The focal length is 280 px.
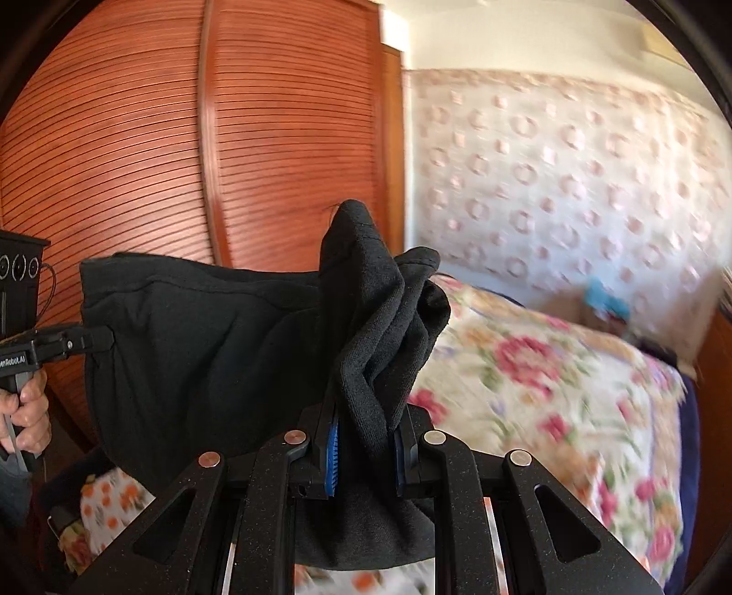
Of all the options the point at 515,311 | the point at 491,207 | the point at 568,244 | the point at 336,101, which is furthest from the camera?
the point at 491,207

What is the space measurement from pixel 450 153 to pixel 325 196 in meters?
1.18

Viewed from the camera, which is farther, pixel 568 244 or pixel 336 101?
pixel 568 244

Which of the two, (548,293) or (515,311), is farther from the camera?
(548,293)

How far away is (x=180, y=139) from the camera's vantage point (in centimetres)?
51.0

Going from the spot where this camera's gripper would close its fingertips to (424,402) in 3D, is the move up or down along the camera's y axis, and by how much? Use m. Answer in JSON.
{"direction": "down", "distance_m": 0.181}

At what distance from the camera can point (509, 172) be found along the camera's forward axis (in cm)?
140.3

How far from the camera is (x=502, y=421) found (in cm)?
58.6

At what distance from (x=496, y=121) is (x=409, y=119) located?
2.105 ft

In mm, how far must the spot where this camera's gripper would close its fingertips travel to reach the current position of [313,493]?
69

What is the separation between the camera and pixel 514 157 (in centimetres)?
134.0

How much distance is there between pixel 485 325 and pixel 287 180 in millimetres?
823

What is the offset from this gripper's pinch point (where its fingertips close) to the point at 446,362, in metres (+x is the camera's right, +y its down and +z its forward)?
(0.227, 0.108, 0.655)

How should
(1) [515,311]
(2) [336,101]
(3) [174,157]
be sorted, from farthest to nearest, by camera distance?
(1) [515,311] → (2) [336,101] → (3) [174,157]

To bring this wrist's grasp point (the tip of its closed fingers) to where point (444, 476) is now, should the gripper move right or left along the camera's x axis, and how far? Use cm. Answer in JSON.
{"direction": "right", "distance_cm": 1.8}

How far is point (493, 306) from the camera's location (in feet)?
3.53

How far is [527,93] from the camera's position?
1075mm

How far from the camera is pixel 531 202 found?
1390 mm

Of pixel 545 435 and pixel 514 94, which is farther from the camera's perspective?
pixel 514 94

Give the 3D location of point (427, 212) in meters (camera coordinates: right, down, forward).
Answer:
(0.436, -0.714, 1.912)

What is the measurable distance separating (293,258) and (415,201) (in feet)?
4.47

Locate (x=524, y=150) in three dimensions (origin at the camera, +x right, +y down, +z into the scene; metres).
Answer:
(0.924, -0.943, 1.273)

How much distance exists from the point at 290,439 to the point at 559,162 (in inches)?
70.41

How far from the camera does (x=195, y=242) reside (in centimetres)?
66.0

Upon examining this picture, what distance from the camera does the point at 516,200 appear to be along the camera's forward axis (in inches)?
57.08

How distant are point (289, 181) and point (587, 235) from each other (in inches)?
61.55

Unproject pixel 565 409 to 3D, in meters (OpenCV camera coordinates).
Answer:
(0.527, 0.260, 0.587)
